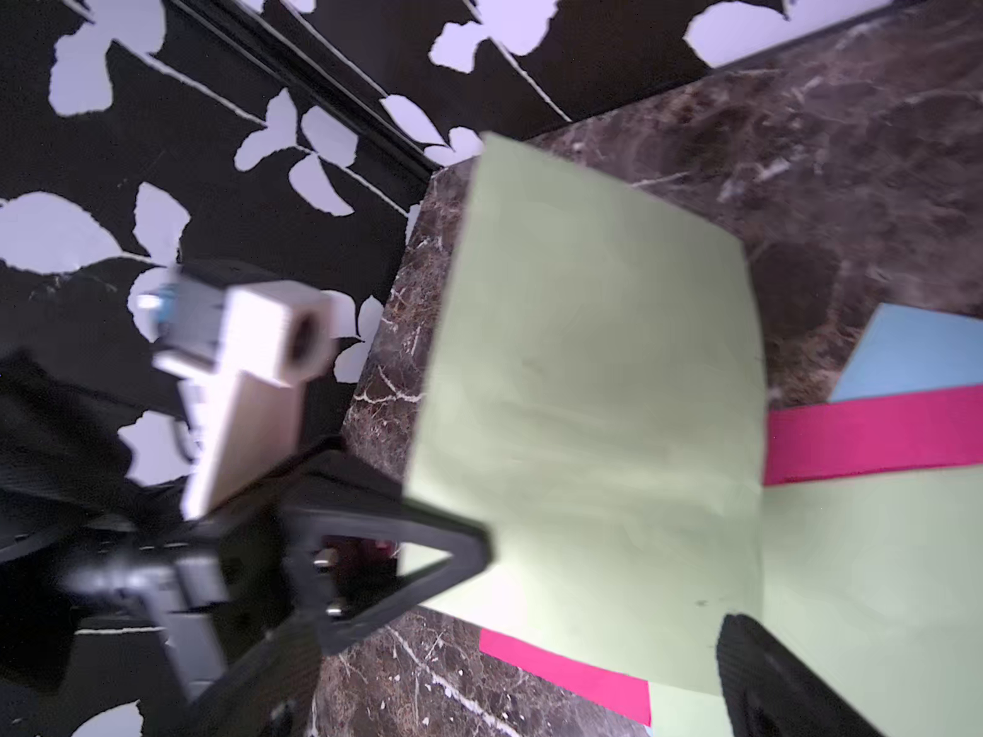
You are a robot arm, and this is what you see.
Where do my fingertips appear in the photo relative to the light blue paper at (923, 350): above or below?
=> The fingertips appear below the light blue paper at (923, 350) in the photo.
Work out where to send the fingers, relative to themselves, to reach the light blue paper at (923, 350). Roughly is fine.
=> 7 inches to the right, 1 inch up and 5 inches forward, gripper frame.
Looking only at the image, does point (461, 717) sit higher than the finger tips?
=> No.
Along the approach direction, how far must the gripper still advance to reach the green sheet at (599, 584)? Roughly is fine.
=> Approx. 2 inches.
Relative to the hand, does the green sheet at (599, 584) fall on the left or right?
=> Right, judging by the image.
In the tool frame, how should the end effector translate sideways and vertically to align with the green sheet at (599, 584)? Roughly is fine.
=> The alignment correction needed for the green sheet at (599, 584) in gripper coordinates is 1 inch to the right and 2 inches down.
